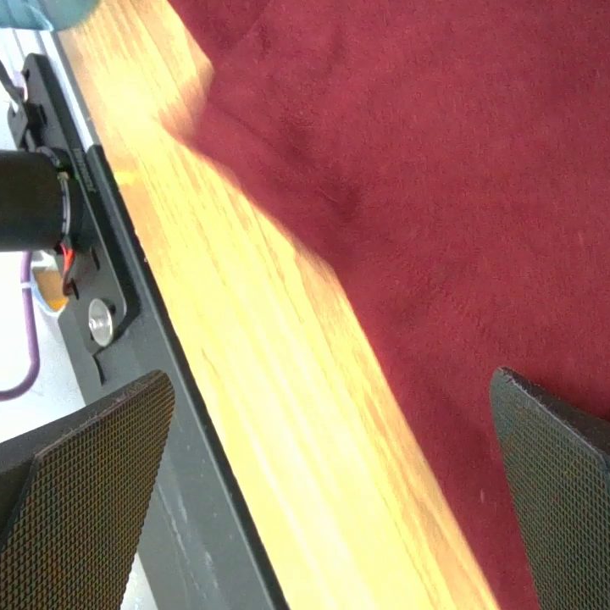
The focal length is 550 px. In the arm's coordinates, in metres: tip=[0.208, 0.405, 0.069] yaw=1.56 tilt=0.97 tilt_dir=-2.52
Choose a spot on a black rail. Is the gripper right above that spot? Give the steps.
Black rail: at (111, 293)
Spot straight below the gripper: (432, 352)
Error right in the picture ≈ -0.226 m
Error up in the picture ≈ 0.006 m
Picture right, in the arm's axes = (cos(yaw), sin(yaw)) = (cos(1.56), sin(1.56)) = (0.011, 1.000)
Picture up, in the arm's axes = (-sin(yaw), cos(yaw)) = (-1.000, 0.011)
Move = error right × picture right + error up × picture up = -0.226 × (0.011, 1.000) + 0.006 × (-1.000, 0.011) = (-0.008, -0.226) m
Goal = tip + move = (0.208, 0.405) + (-0.008, -0.226) = (0.200, 0.179) m
Length of the move = √((-0.008)² + (-0.226)²) = 0.226 m
Lined up (within 0.02 m)? 0.226 ≥ 0.02, so no
